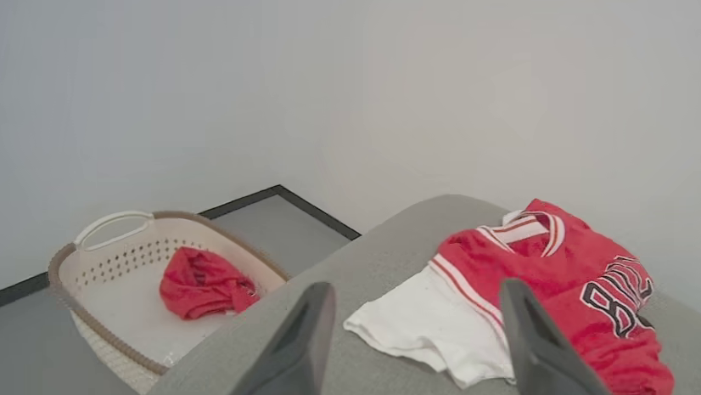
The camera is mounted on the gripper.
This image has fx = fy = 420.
Need the farther of the surface at (91, 200) and the surface at (646, 347) from the camera.
surface at (91, 200)

What is the distance between the camera and the surface at (300, 160) (inches)? Digits only.
42.7

Where along the depth axis is the surface at (465, 99), counting from the camera (inches)? Digits only.
30.0

What is the direct line distance between the surface at (91, 200) and the surface at (653, 110) (inches)? Digits only.
37.0

How far into the scene is the surface at (653, 110), counting from the camera (inches)? Digits only.
22.7

Which one is farther, camera-wise: the surface at (322, 165) or the surface at (667, 195)?
surface at (322, 165)

How far do you reckon the surface at (646, 347) is from the surface at (322, 165) (inches)? Digits only.
32.9

